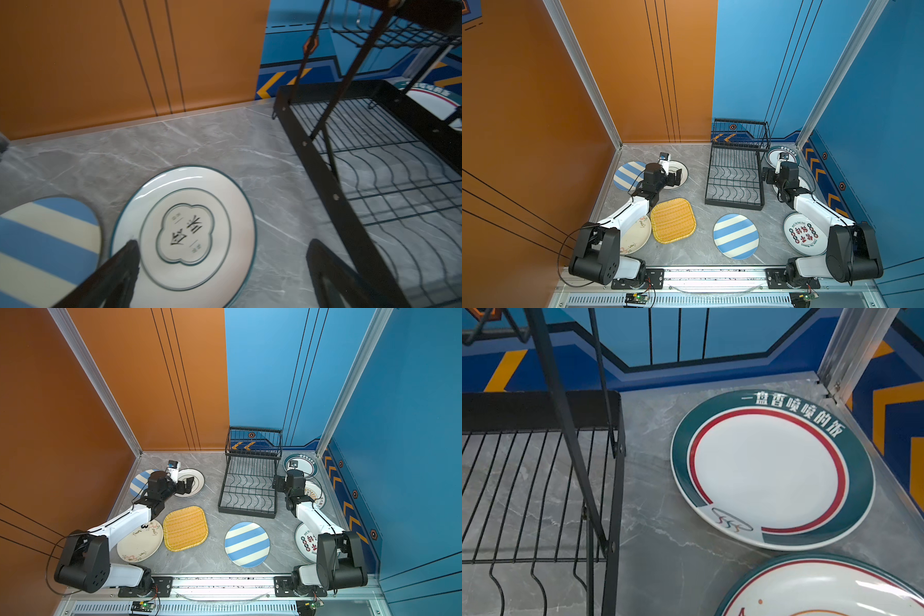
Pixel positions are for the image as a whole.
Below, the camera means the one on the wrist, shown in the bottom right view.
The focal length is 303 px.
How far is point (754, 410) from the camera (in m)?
0.368
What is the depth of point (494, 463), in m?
0.350
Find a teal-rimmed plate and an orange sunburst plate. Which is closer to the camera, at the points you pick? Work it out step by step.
Teal-rimmed plate: pixel (773, 468), depth: about 33.1 cm
Orange sunburst plate: pixel (884, 614), depth: about 24.0 cm
Compare the depths: 24.0 < 33.1
Closer: orange sunburst plate
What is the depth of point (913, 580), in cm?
26.4
